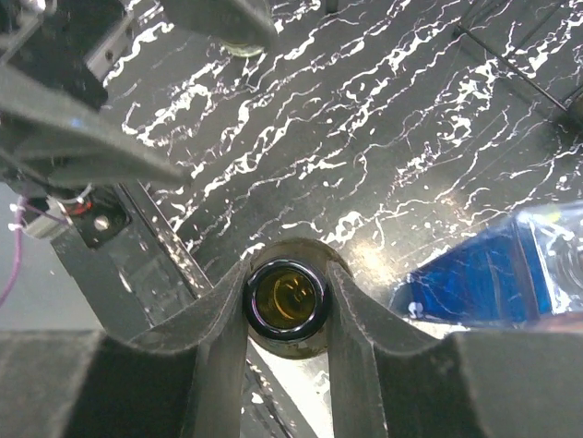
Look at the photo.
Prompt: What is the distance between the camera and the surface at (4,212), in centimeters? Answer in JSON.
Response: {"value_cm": 53.0}

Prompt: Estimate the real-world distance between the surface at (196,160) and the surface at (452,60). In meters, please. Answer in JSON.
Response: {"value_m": 0.379}

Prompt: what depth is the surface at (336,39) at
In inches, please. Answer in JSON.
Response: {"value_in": 20.7}

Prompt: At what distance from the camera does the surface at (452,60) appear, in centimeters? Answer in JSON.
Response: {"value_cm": 49.4}

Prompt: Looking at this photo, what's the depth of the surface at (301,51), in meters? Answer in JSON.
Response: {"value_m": 0.529}

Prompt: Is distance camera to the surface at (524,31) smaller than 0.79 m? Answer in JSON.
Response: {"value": true}

